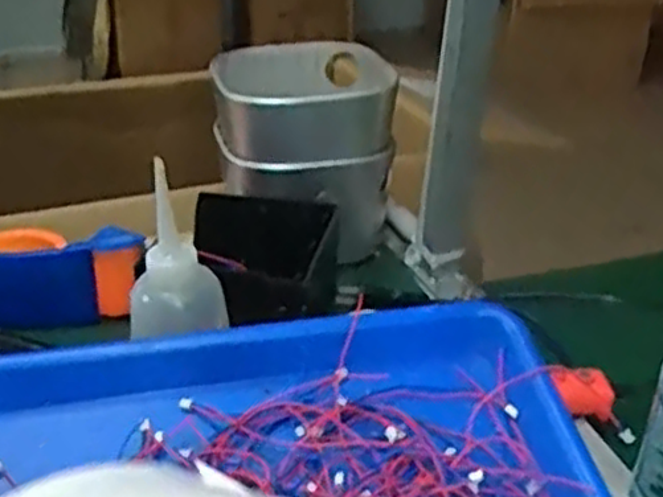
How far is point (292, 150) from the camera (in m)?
0.680
